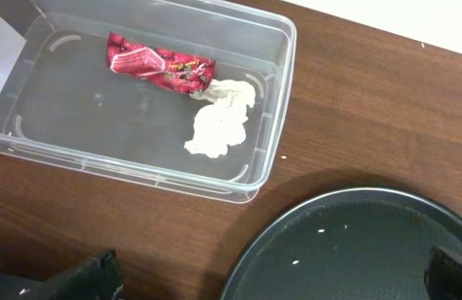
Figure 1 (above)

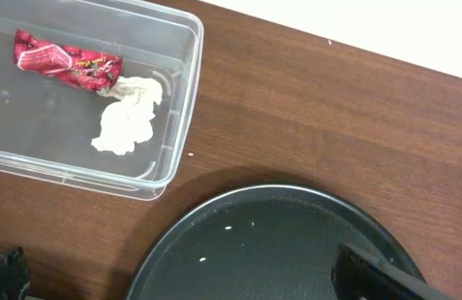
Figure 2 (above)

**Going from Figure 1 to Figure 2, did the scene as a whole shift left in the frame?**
yes

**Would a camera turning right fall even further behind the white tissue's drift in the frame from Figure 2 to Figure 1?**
no

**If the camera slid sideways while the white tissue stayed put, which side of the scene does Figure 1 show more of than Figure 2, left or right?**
left

